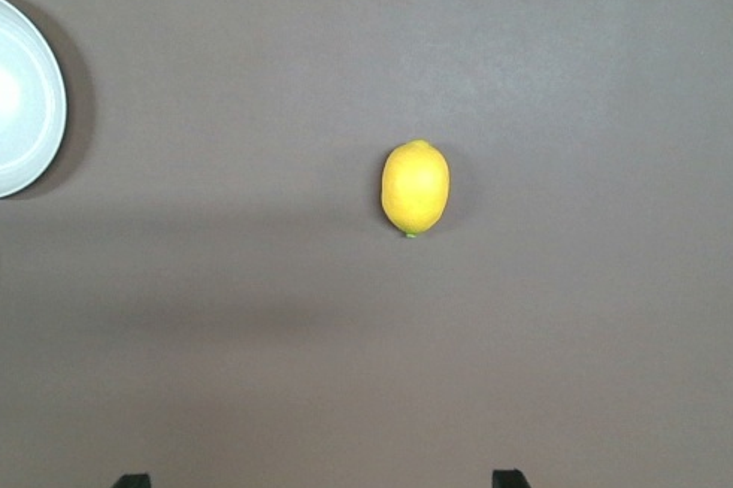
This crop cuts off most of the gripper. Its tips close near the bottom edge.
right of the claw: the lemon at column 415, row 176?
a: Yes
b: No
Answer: a: Yes
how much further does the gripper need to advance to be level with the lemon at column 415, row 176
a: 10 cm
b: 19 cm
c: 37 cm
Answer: c: 37 cm
